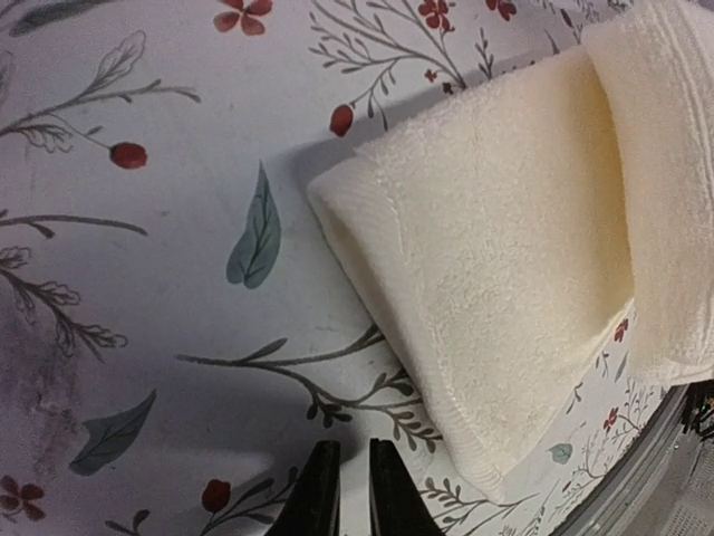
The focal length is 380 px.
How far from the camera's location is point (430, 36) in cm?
9.6

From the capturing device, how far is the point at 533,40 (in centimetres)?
11.7

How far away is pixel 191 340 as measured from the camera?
0.077 meters

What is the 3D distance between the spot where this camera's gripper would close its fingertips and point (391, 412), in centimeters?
1.6

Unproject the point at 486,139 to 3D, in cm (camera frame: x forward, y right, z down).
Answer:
(9.6, 3.7, -3.4)

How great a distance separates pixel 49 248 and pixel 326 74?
74 mm

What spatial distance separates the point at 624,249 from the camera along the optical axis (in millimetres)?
141

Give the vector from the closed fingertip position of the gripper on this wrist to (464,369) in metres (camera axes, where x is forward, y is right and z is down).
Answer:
(0.007, 0.031, -0.022)

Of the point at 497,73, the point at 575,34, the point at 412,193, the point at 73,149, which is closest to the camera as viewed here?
the point at 73,149

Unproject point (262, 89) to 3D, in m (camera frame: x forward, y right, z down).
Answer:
(0.078, -0.020, -0.039)

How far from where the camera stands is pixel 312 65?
0.082 metres

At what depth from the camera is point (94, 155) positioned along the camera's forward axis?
0.064 metres

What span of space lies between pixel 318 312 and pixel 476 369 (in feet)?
0.163

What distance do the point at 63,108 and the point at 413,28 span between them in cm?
9.1

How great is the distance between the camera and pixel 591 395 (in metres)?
0.161

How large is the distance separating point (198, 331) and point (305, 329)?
2.5 centimetres

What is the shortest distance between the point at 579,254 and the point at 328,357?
9.9 cm

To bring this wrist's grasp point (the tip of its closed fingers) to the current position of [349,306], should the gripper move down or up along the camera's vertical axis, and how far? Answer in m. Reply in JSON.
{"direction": "up", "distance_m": 0.041}

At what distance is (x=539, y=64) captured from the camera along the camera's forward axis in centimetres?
11.0

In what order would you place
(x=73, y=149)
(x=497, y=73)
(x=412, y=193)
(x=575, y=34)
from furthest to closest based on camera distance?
(x=575, y=34) → (x=497, y=73) → (x=412, y=193) → (x=73, y=149)

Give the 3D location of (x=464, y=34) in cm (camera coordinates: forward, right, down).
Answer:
(10.1, 3.5, -7.2)

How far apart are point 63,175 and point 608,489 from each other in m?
0.365

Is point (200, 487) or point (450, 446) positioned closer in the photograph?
point (200, 487)

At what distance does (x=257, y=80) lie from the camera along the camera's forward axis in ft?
0.253

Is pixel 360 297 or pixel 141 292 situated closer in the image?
pixel 141 292

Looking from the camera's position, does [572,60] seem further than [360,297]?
Yes

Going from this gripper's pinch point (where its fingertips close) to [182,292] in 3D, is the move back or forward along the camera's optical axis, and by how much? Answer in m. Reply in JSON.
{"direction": "back", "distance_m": 0.019}
